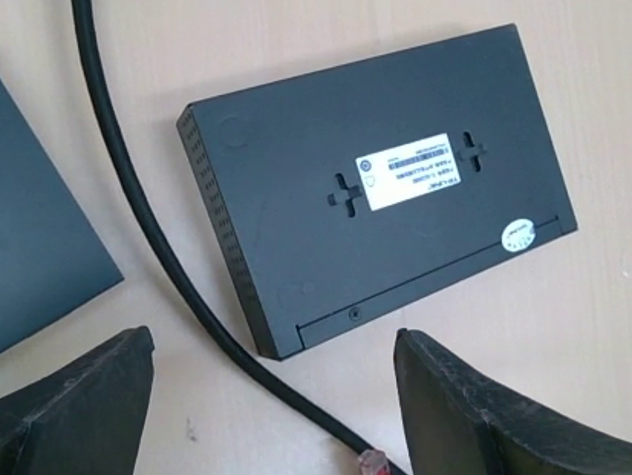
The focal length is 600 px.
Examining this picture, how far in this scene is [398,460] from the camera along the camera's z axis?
0.260 m

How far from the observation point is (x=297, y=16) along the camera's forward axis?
26.4cm

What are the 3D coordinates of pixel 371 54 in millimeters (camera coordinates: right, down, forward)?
(25, -82, 276)

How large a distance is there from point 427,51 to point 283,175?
0.088 m

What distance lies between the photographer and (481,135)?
10.54 inches

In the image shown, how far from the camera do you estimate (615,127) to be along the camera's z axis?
332mm

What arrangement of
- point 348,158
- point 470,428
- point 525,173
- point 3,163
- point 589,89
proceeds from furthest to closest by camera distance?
point 589,89 → point 525,173 → point 348,158 → point 3,163 → point 470,428

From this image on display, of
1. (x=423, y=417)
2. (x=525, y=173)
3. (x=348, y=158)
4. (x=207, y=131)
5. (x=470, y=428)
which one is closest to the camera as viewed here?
(x=470, y=428)

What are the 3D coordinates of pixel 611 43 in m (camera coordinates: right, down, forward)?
(0.161, -0.105, 0.338)

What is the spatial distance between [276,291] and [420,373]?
108mm

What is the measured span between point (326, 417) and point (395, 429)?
1.45 inches

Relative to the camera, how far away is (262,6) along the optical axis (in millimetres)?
258

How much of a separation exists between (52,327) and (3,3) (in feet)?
0.389

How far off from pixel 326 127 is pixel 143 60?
0.076 meters

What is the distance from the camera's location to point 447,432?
101mm

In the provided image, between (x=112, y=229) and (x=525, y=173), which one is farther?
(x=525, y=173)

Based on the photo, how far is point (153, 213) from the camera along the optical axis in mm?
222

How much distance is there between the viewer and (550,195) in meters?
0.279

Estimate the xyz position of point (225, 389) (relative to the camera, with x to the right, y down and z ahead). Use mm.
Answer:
(-36, 61, 234)

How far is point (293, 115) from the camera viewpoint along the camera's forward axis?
0.234 meters

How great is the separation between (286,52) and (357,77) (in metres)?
0.035

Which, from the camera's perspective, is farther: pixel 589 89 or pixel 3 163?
pixel 589 89

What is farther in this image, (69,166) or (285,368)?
(285,368)
